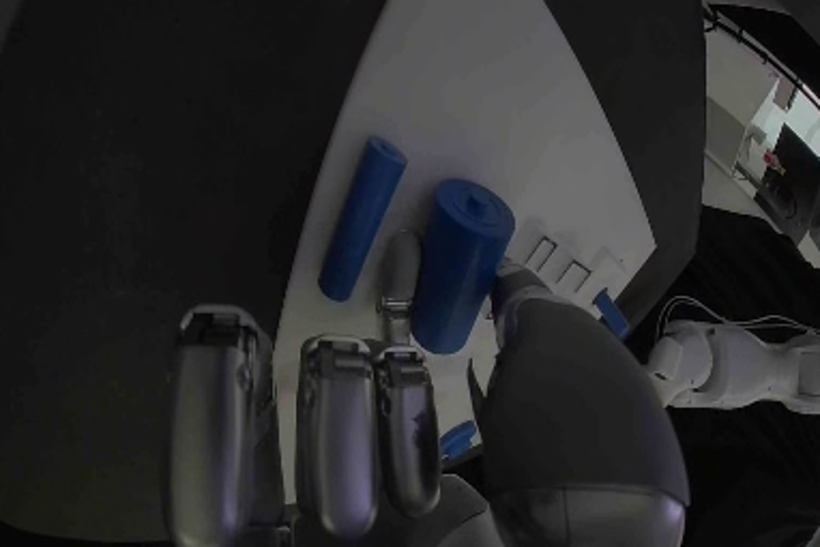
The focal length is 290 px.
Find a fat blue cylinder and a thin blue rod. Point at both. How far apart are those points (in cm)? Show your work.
Fat blue cylinder: pixel (458, 262), depth ≈ 10.1 cm
Thin blue rod: pixel (361, 215), depth ≈ 8.9 cm
Offset across the image ≈ 3.3 cm
Depth offset = 10.1 − 8.9 = 1.2 cm
Total distance = √(offset across the image² + depth offset²) = √(3.3² + 1.2²) = 3.5 cm
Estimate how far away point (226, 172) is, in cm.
7.4
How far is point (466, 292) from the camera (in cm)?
10.8
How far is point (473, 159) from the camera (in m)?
0.11
